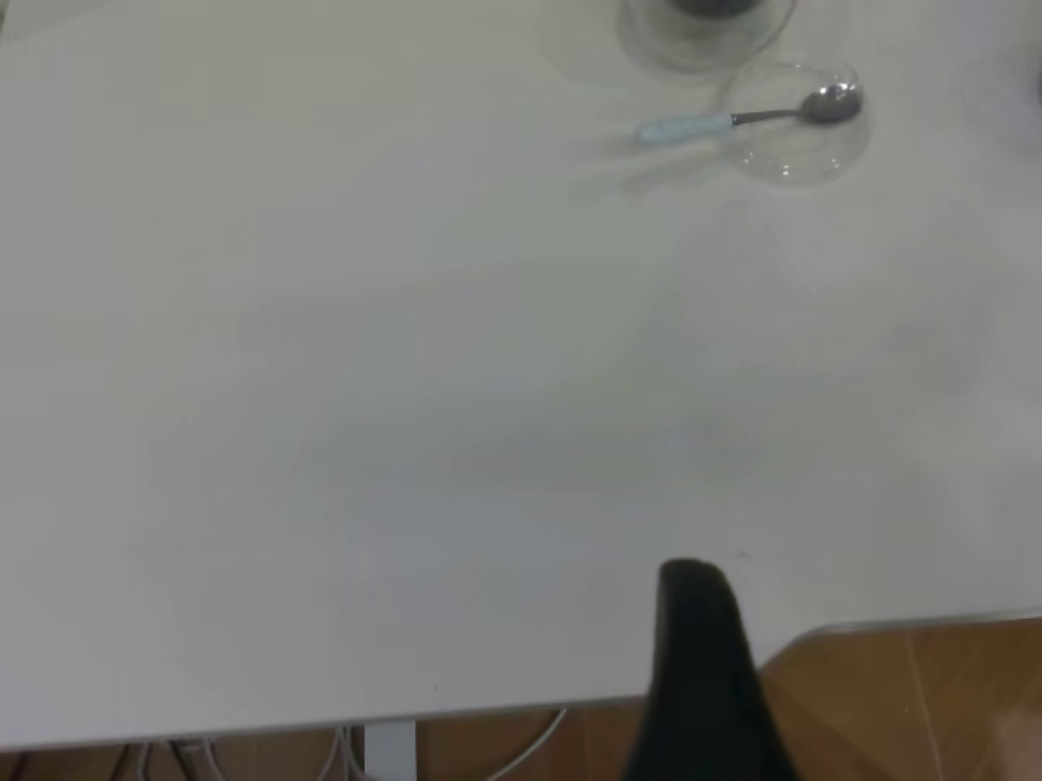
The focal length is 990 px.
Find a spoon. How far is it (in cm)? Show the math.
Position in the image: (834, 104)
Edges: (635, 132), (862, 99)
Span in pixels = √((862 − 635)² + (132 − 99)²) = 229 px
Actual span ≈ 13.2 cm
Distance from the camera = focal length × actual span ÷ span in pixels = 990 × 13.2 ÷ 229 = 57.1 cm
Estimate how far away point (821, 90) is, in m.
0.587
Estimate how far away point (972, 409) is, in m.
0.501
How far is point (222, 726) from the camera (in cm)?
45.7
